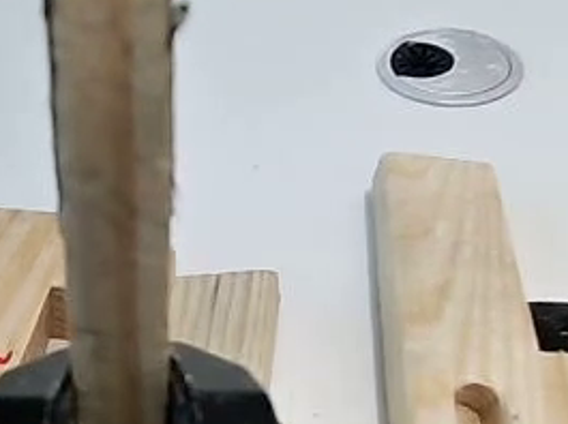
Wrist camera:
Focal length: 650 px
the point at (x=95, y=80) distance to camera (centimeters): 6
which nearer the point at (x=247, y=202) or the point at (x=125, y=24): point at (x=125, y=24)
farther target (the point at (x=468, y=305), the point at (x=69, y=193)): point at (x=468, y=305)
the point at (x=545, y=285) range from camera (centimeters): 23
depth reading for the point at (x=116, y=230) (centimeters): 7
